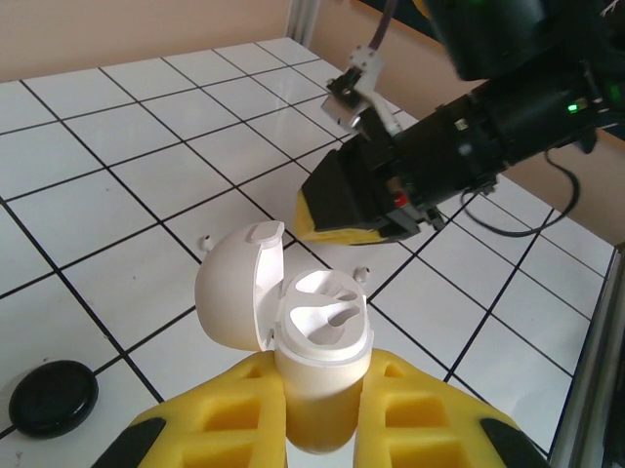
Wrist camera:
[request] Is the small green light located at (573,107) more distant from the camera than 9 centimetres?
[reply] yes
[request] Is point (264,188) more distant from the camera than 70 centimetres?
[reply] no
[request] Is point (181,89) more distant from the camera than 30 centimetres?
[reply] yes
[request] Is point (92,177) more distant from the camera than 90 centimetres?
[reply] no
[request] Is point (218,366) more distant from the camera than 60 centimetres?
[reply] no
